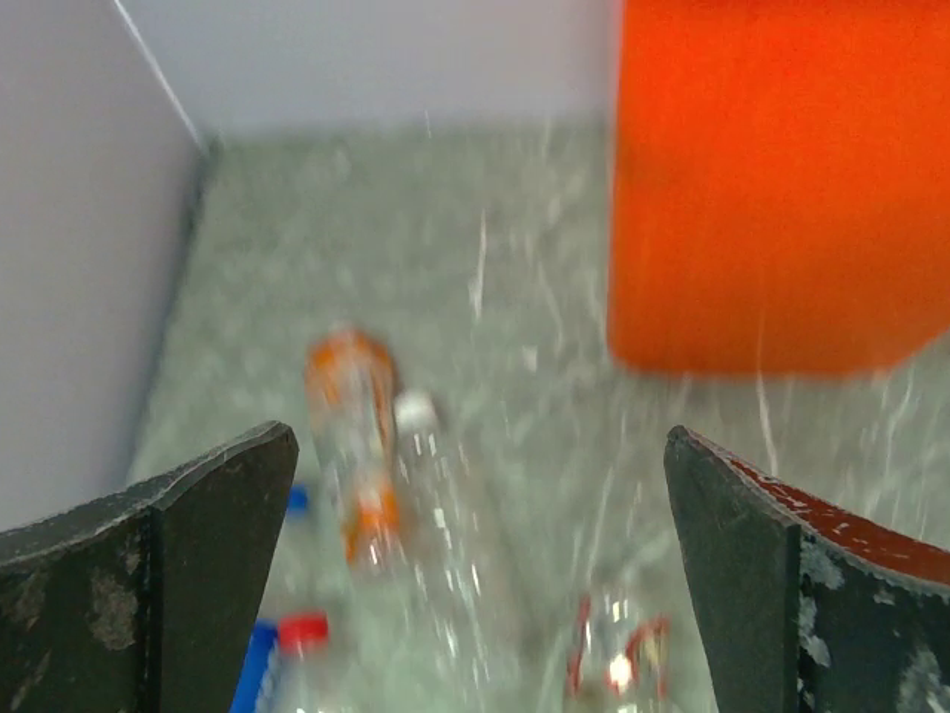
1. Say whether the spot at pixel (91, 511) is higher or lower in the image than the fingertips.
lower
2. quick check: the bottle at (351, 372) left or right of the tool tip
left
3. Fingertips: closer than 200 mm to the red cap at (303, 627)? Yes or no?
no
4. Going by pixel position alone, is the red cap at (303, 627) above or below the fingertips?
below
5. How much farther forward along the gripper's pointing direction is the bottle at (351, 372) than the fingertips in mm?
215
